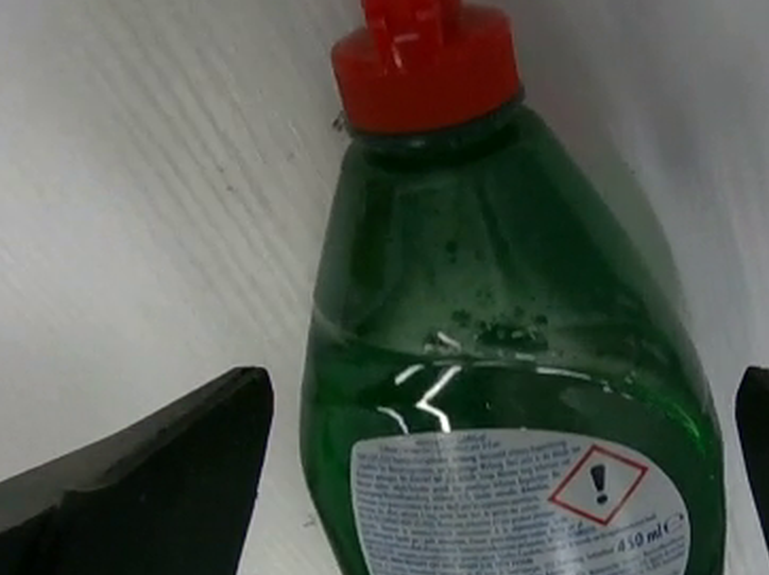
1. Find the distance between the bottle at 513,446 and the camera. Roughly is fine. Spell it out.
Fifteen centimetres
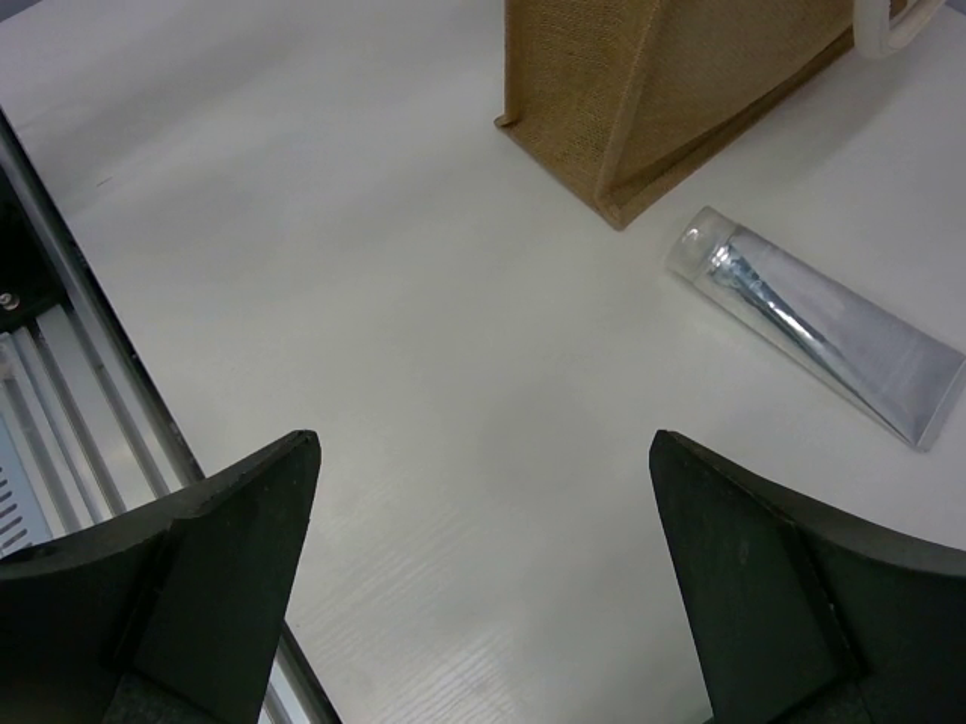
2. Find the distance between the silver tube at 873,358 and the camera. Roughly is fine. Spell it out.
Thirty-seven centimetres
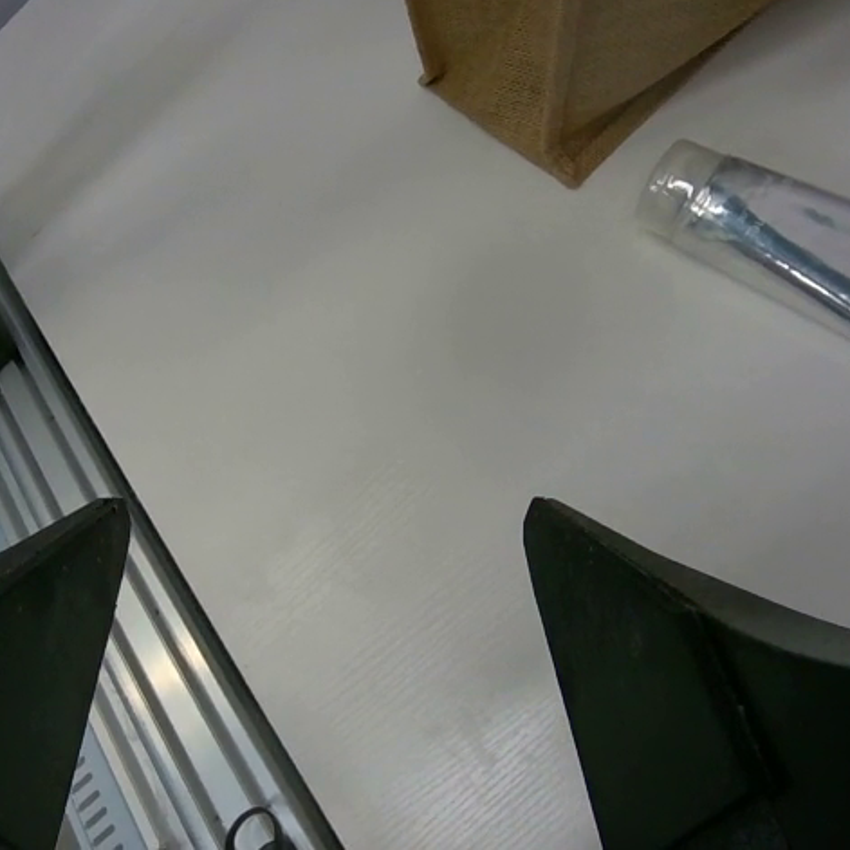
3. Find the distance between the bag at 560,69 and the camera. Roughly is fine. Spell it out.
Thirty-six centimetres
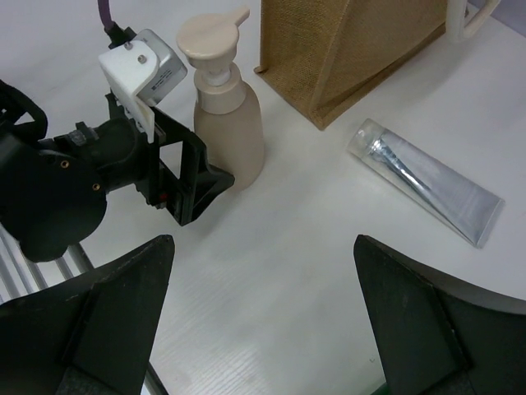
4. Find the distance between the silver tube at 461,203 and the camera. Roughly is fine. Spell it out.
Thirty-eight centimetres
